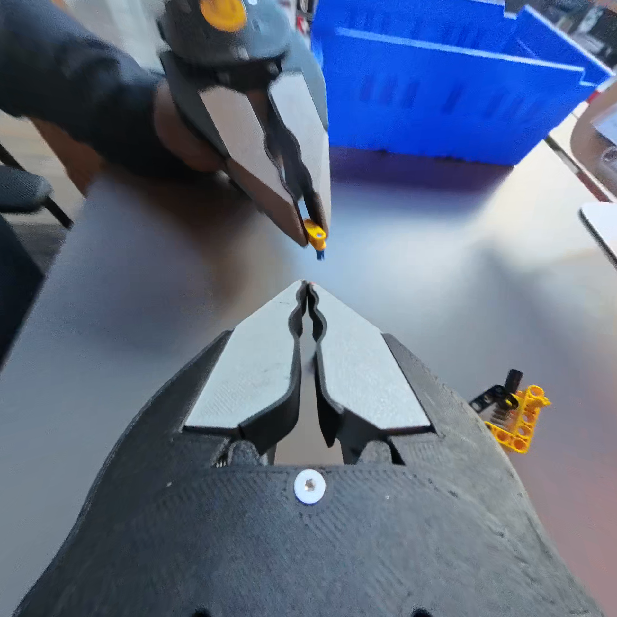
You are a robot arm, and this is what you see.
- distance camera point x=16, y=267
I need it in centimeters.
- About 24 cm
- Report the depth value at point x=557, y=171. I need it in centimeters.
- About 35 cm
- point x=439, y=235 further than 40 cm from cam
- No
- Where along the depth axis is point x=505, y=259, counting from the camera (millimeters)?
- About 259 mm
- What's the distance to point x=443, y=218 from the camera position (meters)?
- About 0.28 m
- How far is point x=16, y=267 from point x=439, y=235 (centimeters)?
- About 41 cm
